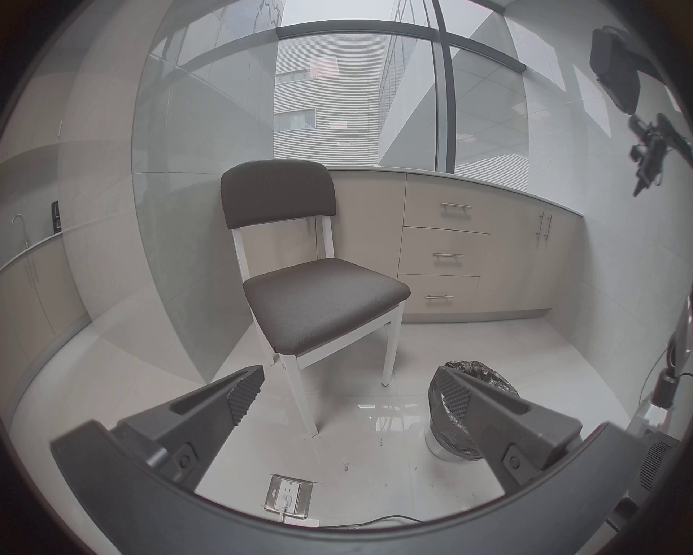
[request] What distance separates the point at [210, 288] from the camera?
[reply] about 0.66 metres
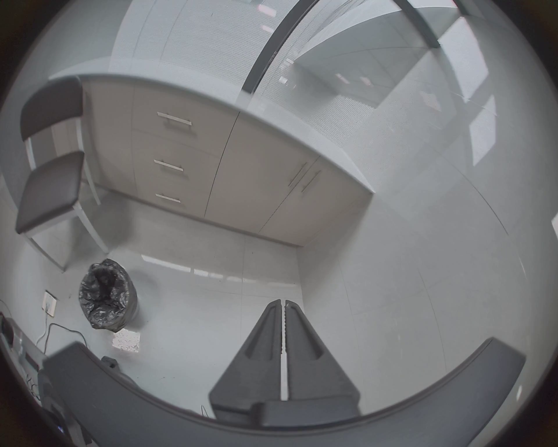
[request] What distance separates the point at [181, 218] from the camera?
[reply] about 0.91 metres
